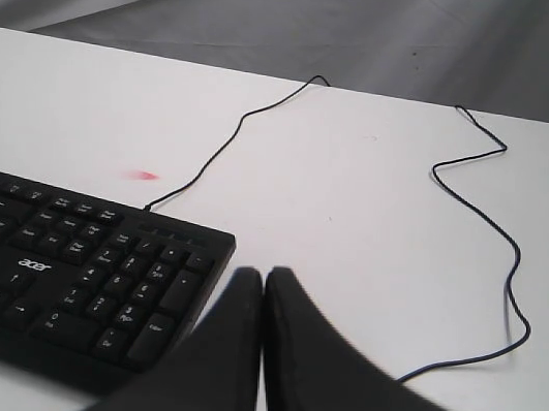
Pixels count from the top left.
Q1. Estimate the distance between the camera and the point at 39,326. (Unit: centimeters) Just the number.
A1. 28.9

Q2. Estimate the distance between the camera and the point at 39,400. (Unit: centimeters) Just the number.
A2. 28.0

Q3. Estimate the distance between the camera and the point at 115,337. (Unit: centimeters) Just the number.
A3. 28.9

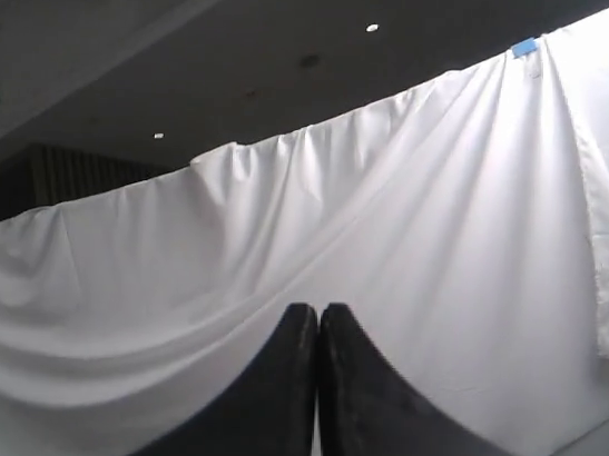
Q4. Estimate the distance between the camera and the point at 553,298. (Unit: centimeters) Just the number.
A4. 113.2

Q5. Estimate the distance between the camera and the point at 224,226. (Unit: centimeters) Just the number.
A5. 147.3

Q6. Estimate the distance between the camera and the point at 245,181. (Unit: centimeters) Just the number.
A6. 147.8

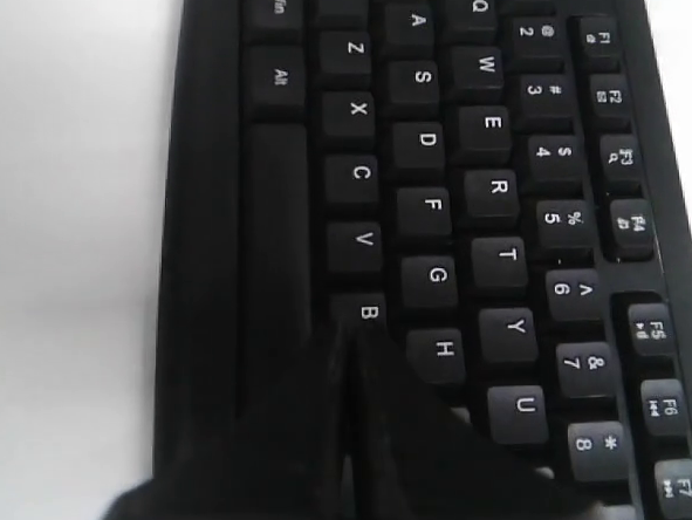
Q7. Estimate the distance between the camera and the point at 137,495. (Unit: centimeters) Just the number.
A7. 5.6

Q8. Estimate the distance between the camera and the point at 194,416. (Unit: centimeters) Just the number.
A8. 14.1

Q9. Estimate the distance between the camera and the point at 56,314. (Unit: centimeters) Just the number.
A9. 15.5

